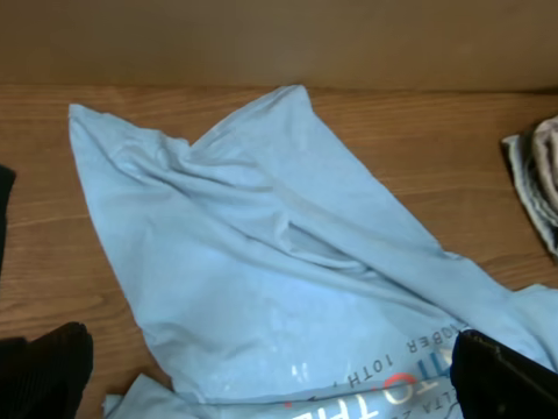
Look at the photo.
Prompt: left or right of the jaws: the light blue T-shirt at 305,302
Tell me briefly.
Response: I'm going with right.

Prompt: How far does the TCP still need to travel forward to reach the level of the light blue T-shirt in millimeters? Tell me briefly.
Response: Around 290 mm forward.

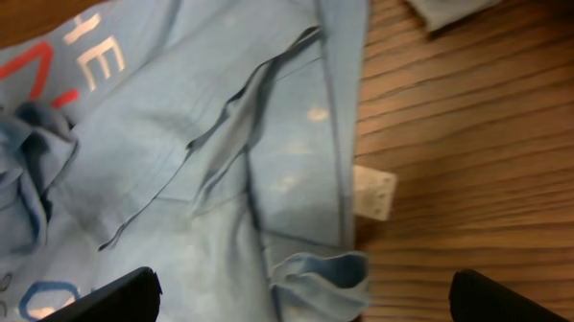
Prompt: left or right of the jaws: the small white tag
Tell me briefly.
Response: I'm going with right.

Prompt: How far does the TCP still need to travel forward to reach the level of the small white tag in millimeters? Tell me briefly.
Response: Around 80 mm forward.

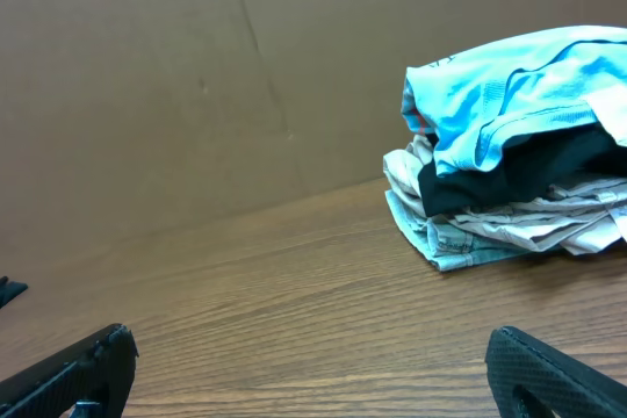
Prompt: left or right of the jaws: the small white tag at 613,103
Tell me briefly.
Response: I'm going with right.

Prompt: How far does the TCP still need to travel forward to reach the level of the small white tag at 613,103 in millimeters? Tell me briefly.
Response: Around 219 mm forward.

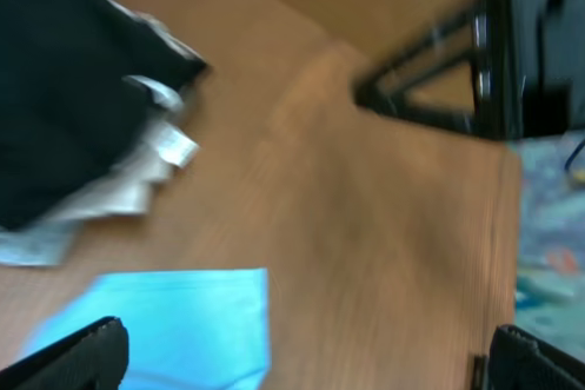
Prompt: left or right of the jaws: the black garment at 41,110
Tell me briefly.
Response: I'm going with left.

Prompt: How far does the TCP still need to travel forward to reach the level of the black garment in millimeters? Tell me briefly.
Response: Around 216 mm forward.

